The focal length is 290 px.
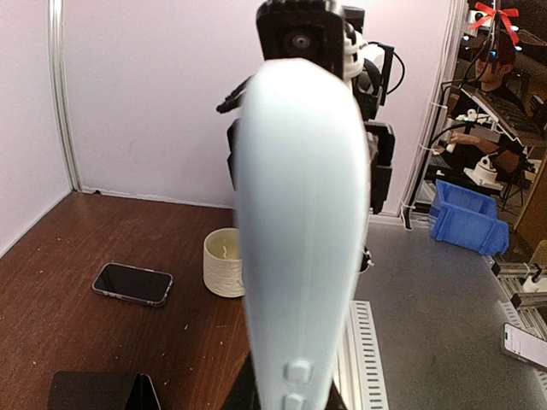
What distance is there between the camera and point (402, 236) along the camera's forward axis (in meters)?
0.694

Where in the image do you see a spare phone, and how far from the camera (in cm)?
(132, 284), 46.7 cm

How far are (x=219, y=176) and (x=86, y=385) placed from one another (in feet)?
1.923

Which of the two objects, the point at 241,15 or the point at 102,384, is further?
the point at 241,15

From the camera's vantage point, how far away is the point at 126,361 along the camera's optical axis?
0.348 meters

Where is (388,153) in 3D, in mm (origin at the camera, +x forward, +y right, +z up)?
(166, 66, 37)

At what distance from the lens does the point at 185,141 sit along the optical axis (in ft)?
2.319

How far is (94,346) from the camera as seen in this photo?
13.98 inches

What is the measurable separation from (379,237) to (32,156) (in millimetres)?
948

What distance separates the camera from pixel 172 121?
2.225ft

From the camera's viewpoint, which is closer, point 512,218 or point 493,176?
point 493,176

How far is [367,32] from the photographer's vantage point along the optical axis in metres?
0.536

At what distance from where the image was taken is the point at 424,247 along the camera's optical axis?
66.2 centimetres

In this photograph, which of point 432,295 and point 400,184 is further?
point 400,184

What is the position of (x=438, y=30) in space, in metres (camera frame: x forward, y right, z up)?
(0.508, 0.368, 0.429)

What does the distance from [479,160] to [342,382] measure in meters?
1.188

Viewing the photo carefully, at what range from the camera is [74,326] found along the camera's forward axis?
373 millimetres

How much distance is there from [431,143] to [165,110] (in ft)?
2.229
